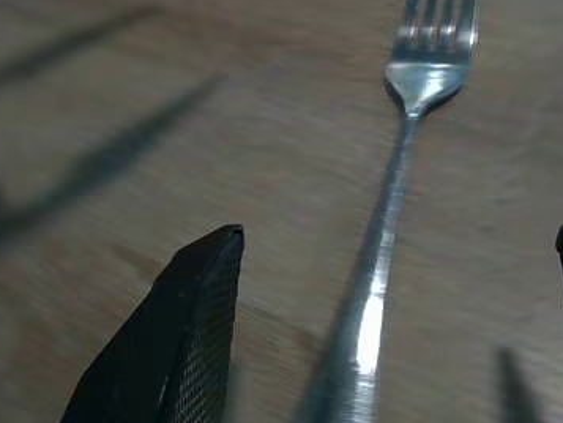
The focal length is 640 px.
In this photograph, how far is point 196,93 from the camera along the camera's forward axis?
0.19 m

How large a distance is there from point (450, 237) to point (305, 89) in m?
0.06

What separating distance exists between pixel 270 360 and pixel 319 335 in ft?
0.04

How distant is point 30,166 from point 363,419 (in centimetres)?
11.6

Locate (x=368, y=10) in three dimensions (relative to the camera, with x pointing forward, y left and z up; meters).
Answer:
(0.195, -0.027, 0.063)

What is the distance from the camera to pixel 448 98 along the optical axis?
0.549 ft

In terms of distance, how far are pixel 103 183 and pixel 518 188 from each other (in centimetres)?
10.7

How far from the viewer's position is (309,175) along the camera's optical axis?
16.3 cm

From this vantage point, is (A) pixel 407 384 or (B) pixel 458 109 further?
(B) pixel 458 109

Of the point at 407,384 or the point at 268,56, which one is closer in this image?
the point at 407,384

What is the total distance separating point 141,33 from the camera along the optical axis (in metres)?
0.21

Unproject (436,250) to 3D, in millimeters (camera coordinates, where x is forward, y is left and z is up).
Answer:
(142, -34, -8)

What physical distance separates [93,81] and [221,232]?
116 mm

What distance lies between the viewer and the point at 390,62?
179 mm

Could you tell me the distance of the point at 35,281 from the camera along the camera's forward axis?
16.1cm

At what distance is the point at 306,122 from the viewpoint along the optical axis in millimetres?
174

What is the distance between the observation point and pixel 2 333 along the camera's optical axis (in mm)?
154

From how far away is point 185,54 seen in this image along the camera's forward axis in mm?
200

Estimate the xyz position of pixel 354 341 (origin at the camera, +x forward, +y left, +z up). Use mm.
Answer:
(135, -15, -27)

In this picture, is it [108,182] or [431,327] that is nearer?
[431,327]

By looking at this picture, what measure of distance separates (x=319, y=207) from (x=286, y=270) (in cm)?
1.8
